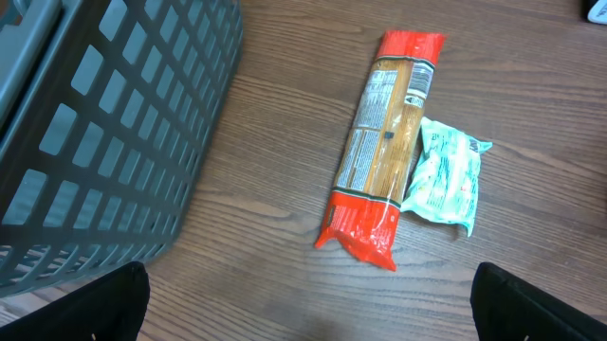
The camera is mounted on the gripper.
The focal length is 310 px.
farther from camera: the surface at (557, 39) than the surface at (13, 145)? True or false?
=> True
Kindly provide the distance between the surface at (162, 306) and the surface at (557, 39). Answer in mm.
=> 610 mm
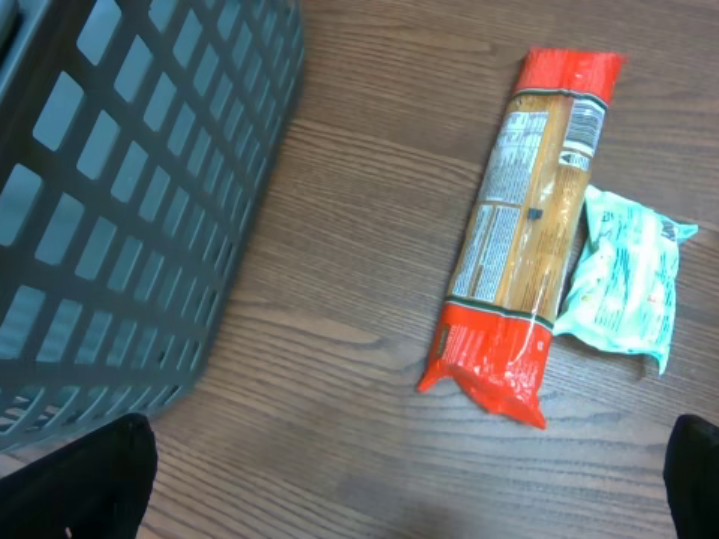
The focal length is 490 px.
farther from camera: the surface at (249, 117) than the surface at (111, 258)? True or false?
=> True
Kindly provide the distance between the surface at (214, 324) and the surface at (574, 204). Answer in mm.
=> 278 mm
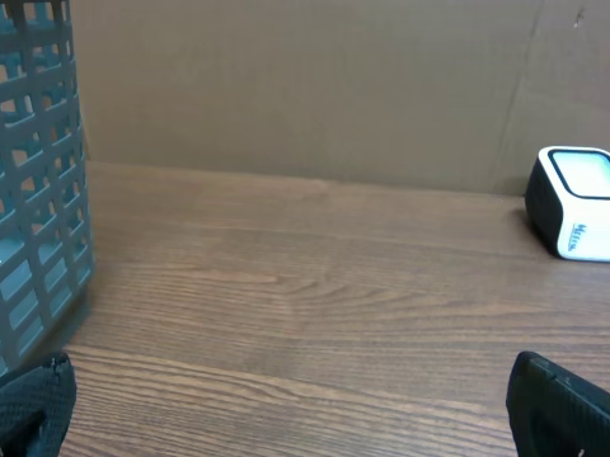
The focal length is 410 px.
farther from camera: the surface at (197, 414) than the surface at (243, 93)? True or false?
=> False
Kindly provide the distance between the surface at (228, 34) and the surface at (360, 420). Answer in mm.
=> 510 mm
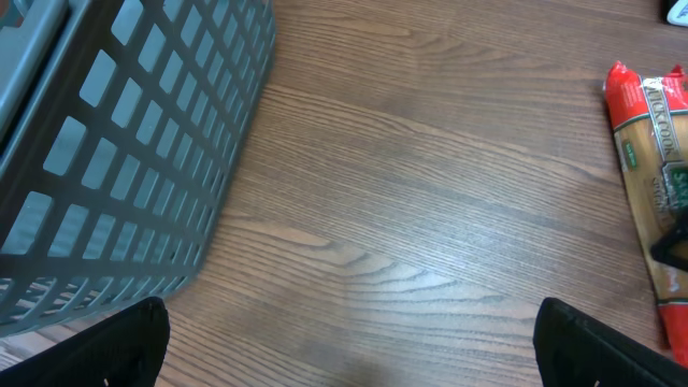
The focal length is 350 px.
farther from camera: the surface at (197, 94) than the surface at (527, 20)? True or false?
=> False
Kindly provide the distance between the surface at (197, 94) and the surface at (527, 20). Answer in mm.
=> 405 mm
